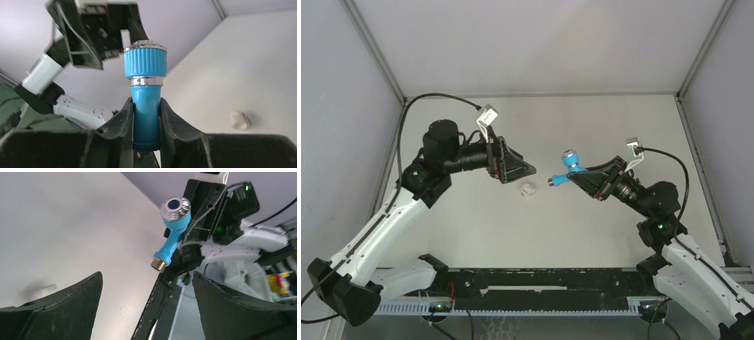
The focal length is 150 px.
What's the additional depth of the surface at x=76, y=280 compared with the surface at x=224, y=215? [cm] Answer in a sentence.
Depth difference is 7.4 centimetres.
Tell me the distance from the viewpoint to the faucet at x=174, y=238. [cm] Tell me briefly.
21.8 centimetres or so.
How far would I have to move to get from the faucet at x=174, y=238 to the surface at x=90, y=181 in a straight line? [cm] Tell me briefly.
About 52.1 centimetres apart.
